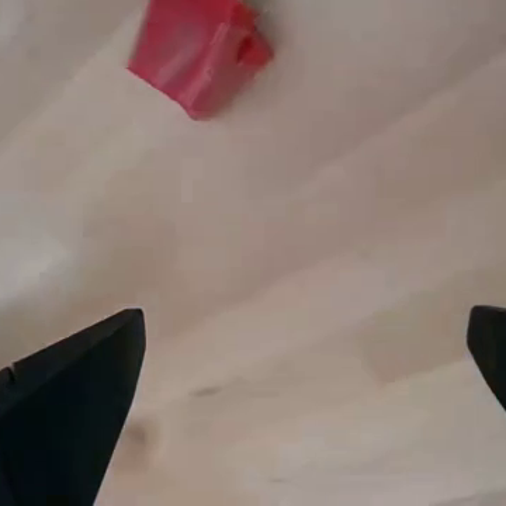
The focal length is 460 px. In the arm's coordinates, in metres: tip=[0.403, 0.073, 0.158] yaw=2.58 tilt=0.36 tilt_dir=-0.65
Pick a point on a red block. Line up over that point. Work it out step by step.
Red block: pixel (196, 56)
Where the gripper would land: (392, 195)
Gap right in the picture: about -0.095 m
Gap up in the picture: about 0.072 m
Picture right, in the arm's axes = (cos(yaw), sin(yaw)) = (cos(2.58), sin(2.58)) = (-0.846, 0.533)
Picture up, in the arm's axes = (-sin(yaw), cos(yaw)) = (-0.533, -0.846)
Move = gap right * picture right + gap up * picture up = -0.095 * (-0.846, 0.533) + 0.072 * (-0.533, -0.846) = (0.042, -0.112) m
Goal = tip + move = (0.403, 0.073) + (0.042, -0.112) = (0.445, -0.039) m
Distance to move = sqrt(0.042^2 + (-0.112)^2) = 0.120 m
Lined up before the move (within 0.02 m)? 0.120 >= 0.02, so no
